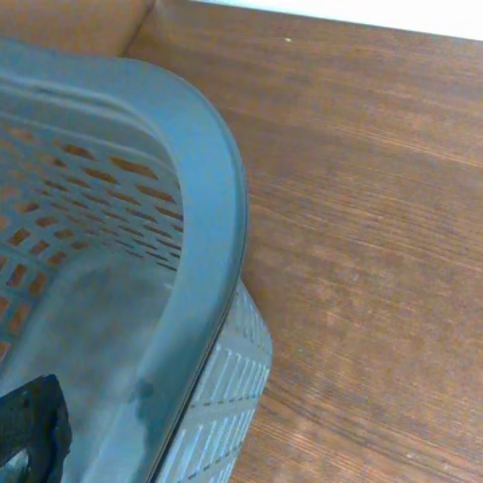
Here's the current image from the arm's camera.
Operator: Given the gripper's current pointing direction, how far ahead of the fingertips is the grey perforated plastic basket at 44,297, in inches? Answer in JSON.
Robot: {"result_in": 10.5}
Operator: Does the end effector need a leftward or rightward shift to align with the grey perforated plastic basket at 44,297? Answer in JSON.
Robot: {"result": "left"}
